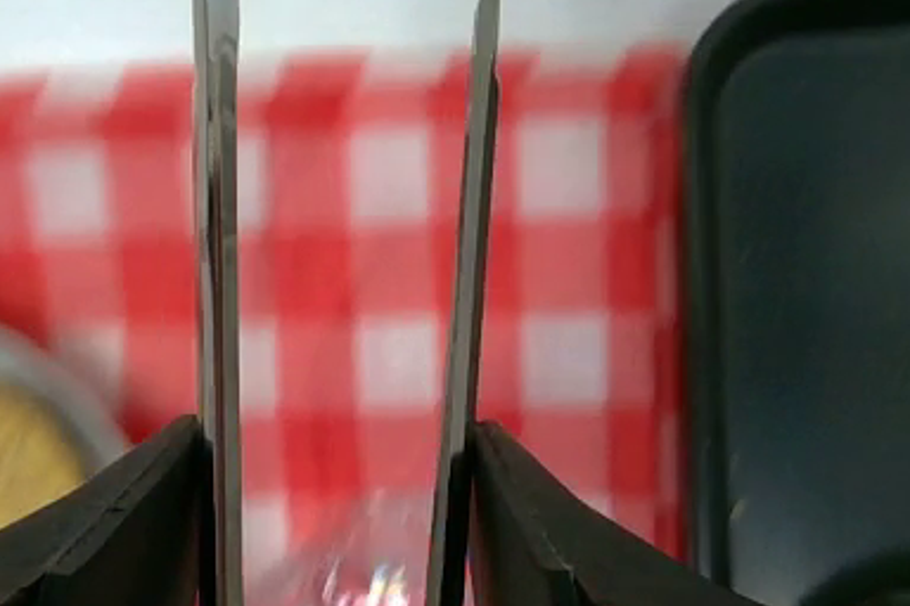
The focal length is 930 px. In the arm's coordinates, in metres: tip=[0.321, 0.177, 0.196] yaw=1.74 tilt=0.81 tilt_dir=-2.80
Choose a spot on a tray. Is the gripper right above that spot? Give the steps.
Tray: pixel (896, 145)
Where the gripper would land: (446, 341)
Gap right in the image ≈ 0.143 m
Gap up in the image ≈ 0.065 m
Image right, in the arm's axes = (cos(yaw), sin(yaw)) = (cos(1.74), sin(1.74)) = (-0.168, 0.986)
Image up, in the arm's axes = (-sin(yaw), cos(yaw)) = (-0.986, -0.168)
Move = gap right × image right + gap up × image up = 0.143 × (-0.168, 0.986) + 0.065 × (-0.986, -0.168) = (-0.088, 0.130) m
New position = tip + move = (0.321, 0.177) + (-0.088, 0.130) = (0.233, 0.307) m
Length of the move = √((-0.088)² + 0.130²) = 0.157 m
Lined up (within 0.02 m)? 0.157 ≥ 0.02, so no
